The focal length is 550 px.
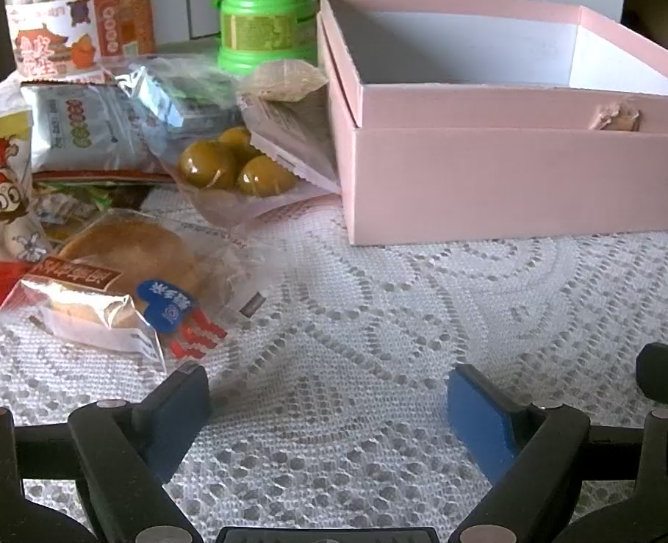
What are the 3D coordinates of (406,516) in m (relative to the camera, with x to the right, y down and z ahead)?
(0.019, 0.063, 0.131)

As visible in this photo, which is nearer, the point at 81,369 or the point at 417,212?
the point at 81,369

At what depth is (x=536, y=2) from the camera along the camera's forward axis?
1.130 feet

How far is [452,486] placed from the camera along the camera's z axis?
138 millimetres

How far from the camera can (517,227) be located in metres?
0.22

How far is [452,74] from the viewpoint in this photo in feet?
1.21

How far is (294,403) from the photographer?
0.16 metres

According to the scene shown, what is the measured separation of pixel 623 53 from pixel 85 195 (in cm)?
33.4

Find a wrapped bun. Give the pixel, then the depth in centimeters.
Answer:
[126,277], 16.5 centimeters

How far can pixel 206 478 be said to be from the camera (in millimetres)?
139

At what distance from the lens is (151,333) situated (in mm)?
153

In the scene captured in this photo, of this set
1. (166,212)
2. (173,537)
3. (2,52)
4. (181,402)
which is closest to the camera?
(173,537)

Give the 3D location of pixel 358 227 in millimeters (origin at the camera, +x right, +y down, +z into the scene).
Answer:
(10, -17, 214)

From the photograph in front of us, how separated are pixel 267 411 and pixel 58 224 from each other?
0.433 ft

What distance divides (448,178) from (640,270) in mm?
94

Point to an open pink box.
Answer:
(537,145)

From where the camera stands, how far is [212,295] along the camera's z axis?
197 millimetres

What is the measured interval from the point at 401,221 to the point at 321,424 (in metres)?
0.09

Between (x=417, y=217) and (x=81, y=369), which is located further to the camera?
(x=417, y=217)
